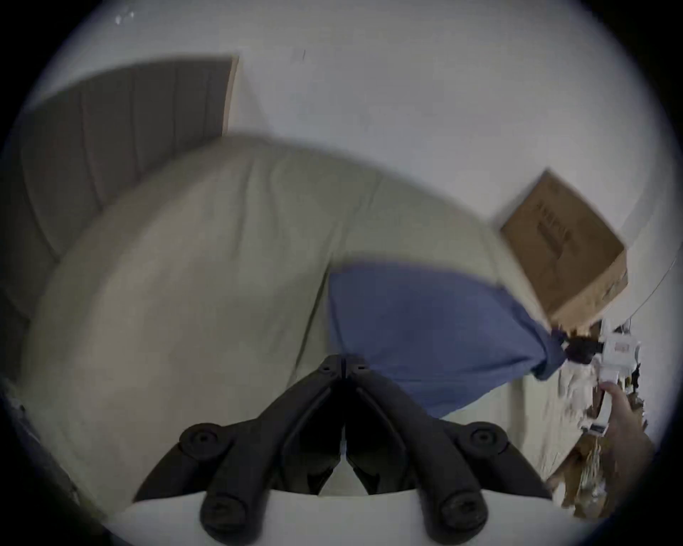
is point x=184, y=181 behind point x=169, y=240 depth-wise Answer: Yes
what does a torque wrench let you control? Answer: it lets you control how tightly a bolt or nut gets turned.
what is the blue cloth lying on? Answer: the blue cloth is lying on a pale greenish sheet.
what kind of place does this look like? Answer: it looks like a bedroom, with a bed against a plain pale wall.
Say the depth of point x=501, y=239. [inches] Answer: 27.4 inches
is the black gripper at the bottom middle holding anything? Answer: nothing that i can see between its jaws
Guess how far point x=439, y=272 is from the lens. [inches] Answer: 14.7 inches
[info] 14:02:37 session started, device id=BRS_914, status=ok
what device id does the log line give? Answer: BRS_914
